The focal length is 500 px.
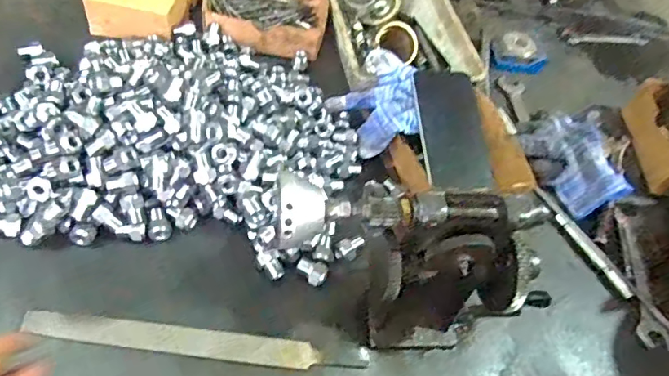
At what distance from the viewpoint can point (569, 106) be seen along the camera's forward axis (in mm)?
799

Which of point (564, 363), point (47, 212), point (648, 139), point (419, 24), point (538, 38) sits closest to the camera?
point (47, 212)

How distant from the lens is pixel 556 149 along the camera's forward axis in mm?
638

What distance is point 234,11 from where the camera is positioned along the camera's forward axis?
688mm

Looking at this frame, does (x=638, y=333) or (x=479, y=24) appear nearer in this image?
(x=638, y=333)

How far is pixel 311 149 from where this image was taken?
1.887 feet

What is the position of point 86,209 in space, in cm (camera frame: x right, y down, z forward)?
(-23.4, 2.1, 44.5)

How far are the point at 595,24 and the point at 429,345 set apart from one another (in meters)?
0.688

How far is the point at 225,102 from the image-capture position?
20.97 inches

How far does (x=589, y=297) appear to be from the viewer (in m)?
0.558

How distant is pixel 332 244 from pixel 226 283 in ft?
0.370

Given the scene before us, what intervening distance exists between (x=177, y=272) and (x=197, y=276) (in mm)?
20

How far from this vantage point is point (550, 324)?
1.740 ft

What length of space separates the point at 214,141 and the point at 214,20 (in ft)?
0.777

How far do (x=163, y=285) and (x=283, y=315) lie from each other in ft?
0.391

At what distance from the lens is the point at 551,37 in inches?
33.66

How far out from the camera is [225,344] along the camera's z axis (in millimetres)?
435

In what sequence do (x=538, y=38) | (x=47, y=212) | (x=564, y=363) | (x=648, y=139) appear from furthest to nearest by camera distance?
(x=538, y=38) > (x=648, y=139) > (x=564, y=363) > (x=47, y=212)

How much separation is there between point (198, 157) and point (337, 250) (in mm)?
167

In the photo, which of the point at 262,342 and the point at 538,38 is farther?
the point at 538,38

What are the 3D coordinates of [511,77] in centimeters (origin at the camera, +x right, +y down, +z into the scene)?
(25.6, -16.3, 75.9)

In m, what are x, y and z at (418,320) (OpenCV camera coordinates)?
(0.078, 0.126, 0.489)
